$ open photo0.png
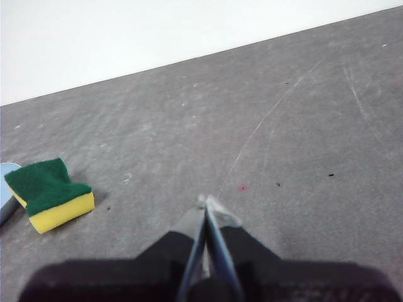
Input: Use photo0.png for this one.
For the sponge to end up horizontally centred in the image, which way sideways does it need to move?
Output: Right
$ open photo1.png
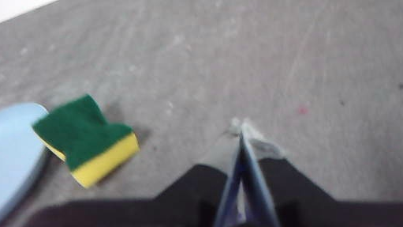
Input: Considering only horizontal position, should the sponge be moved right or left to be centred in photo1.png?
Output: Right
